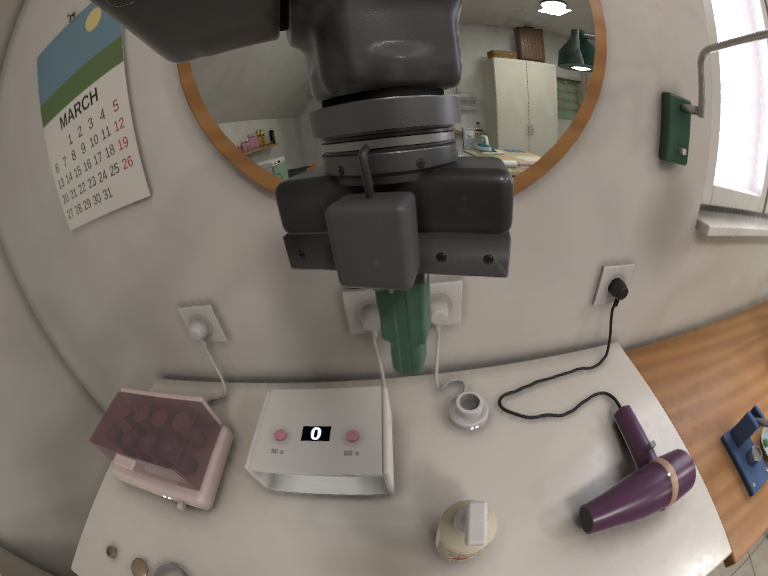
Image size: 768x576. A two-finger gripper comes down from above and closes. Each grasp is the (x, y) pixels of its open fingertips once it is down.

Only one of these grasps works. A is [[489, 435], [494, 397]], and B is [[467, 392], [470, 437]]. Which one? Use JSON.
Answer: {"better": "B", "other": "slips"}

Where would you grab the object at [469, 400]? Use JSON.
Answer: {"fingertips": [[441, 410], [493, 417]]}

